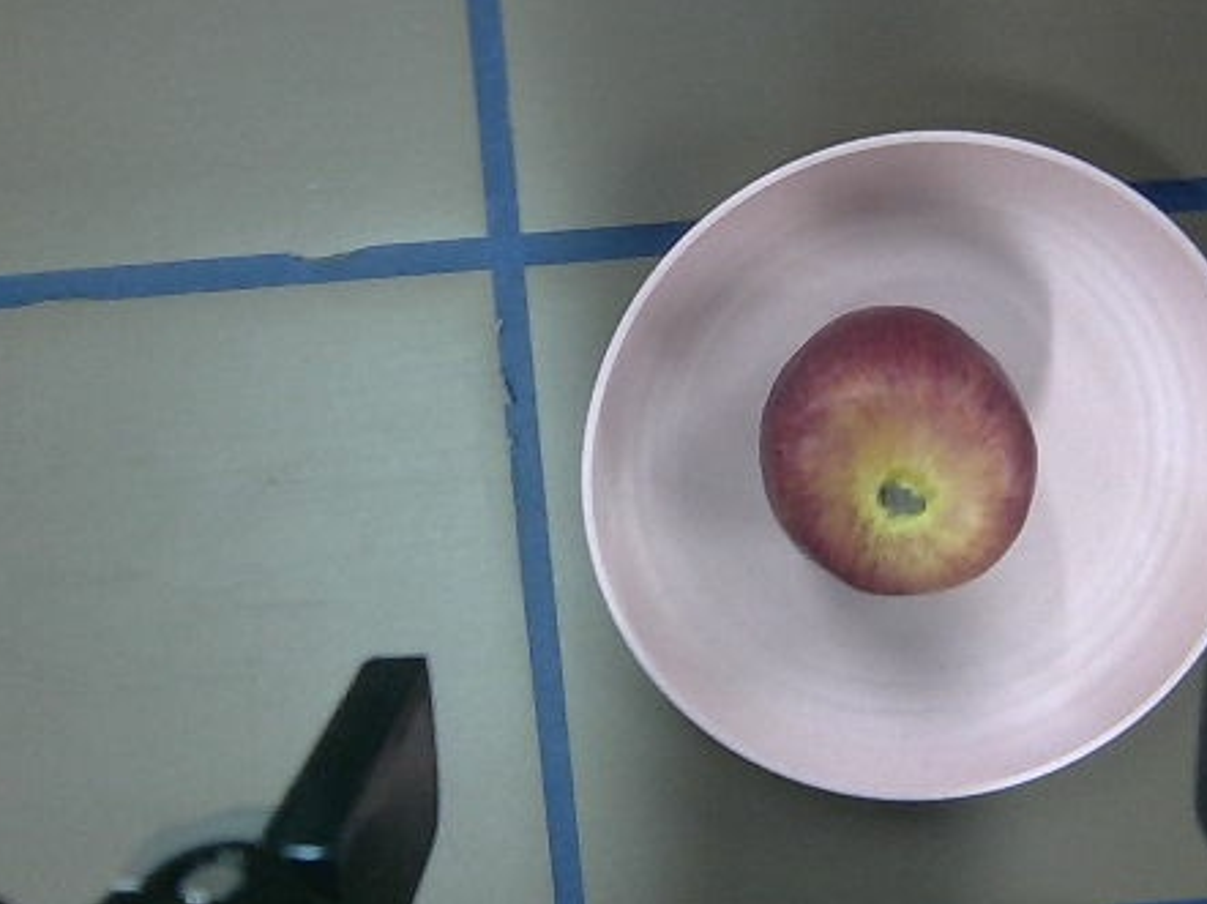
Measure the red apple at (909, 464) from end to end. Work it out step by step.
Physical size ≈ 7.5 cm
Opposite edges: (797, 352), (1002, 557)
Size in pixels = √((1002 - 797)² + (557 - 352)²) = 290 px
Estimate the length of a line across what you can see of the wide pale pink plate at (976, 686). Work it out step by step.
Physical size ≈ 20.0 cm
Opposite edges: (924, 132), (924, 798)
Size in pixels = 798 - 132 = 666 px
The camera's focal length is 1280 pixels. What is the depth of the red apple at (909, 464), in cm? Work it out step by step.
Depth = focal length × physical size / size in pixels = 1280 × 7.5 / 290 = 33.1 cm
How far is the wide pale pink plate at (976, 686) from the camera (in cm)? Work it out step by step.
Depth = focal length × physical size / size in pixels = 1280 × 20.0 / 666 = 38.4 cm
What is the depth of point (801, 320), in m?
0.381
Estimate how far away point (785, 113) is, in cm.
37.3
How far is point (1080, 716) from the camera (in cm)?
38.9
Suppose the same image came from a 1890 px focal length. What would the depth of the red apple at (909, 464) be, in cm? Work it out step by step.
Depth = focal length × physical size / size in pixels = 1890 × 7.5 / 290 = 48.9 cm
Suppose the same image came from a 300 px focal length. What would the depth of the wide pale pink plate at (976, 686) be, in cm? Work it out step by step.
Depth = focal length × physical size / size in pixels = 300 × 20.0 / 666 = 9.0 cm
